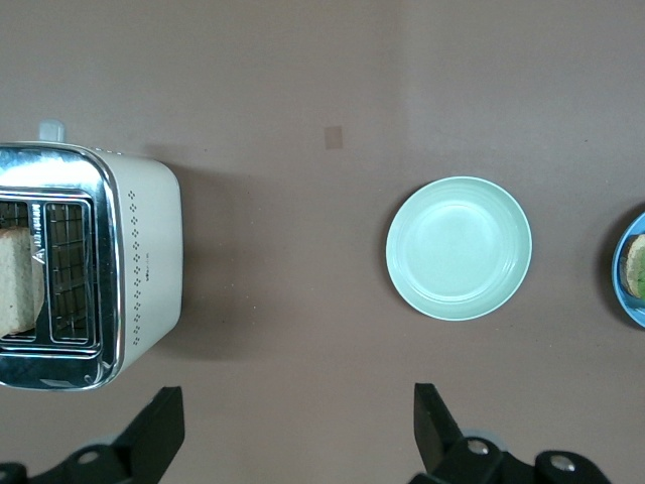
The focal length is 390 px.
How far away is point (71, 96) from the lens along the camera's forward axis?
20.86 inches

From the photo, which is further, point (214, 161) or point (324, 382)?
point (324, 382)

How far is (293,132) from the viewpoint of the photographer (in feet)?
1.752

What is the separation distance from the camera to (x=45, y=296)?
0.381m

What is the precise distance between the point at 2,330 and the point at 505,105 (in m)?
0.635

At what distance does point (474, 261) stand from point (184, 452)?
20.60 inches

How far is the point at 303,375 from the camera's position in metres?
0.581

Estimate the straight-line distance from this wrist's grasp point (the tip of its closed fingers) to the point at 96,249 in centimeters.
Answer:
30.3

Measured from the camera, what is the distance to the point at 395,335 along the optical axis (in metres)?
0.571

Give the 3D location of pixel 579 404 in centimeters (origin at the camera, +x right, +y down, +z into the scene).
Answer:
(38.3, 23.9, 58.3)

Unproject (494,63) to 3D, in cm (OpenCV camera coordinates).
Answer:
(22.6, -24.6, 52.0)

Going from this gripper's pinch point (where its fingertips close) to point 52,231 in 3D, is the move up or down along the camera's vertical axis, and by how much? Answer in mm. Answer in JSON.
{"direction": "up", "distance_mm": 77}

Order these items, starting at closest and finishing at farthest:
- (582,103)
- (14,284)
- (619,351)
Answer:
(14,284), (582,103), (619,351)

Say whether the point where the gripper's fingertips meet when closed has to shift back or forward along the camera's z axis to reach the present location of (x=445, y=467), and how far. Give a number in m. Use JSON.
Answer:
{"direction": "back", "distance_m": 0.068}

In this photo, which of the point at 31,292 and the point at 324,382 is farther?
the point at 324,382

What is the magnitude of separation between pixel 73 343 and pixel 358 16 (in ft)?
1.687

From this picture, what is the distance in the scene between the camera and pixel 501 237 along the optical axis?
0.542 meters

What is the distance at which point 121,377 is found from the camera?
1.919 feet

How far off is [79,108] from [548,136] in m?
0.646

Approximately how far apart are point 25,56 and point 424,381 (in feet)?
2.360

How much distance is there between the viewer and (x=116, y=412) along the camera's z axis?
1.944 feet

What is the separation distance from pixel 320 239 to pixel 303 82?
21.5 centimetres

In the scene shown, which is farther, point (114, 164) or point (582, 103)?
point (582, 103)

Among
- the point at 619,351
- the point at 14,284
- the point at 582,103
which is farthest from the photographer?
the point at 619,351

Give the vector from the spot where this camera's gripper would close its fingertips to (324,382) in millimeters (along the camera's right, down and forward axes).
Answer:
(8, 141, 418)

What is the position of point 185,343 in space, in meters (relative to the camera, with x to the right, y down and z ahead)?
(-0.207, 0.144, 0.576)

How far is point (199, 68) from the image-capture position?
0.524 meters
